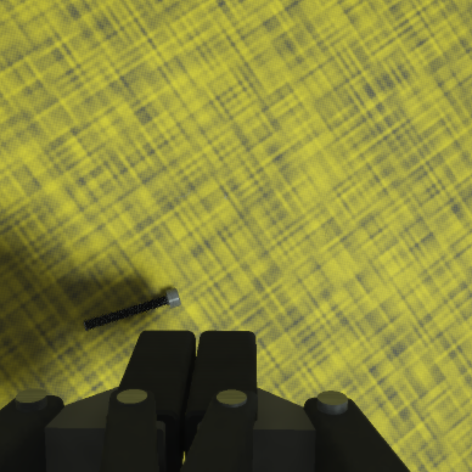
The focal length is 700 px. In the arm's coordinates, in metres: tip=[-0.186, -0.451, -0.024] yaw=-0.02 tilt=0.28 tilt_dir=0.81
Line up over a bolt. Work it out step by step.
Bolt: pixel (104, 320)
Spot straight below the gripper: (179, 323)
Error right in the picture ≈ -0.019 m
Error up in the picture ≈ 0.003 m
Picture right, in the arm's axes = (cos(yaw), sin(yaw)) = (cos(-0.02), sin(-0.02)) = (1.000, -0.020)
Picture up, in the arm's axes = (-sin(yaw), cos(yaw)) = (0.020, 1.000)
Move = error right × picture right + error up × picture up = -0.019 × (1.000, -0.020) + 0.003 × (0.020, 1.000) = (-0.019, 0.003) m
Target = tip + move = (-0.186, -0.451) + (-0.019, 0.003) = (-0.205, -0.448) m
Distance to move = √((-0.019)² + 0.003²) = 0.019 m
Lined up already (within 0.02 m)? 0.019 < 0.02, so yes
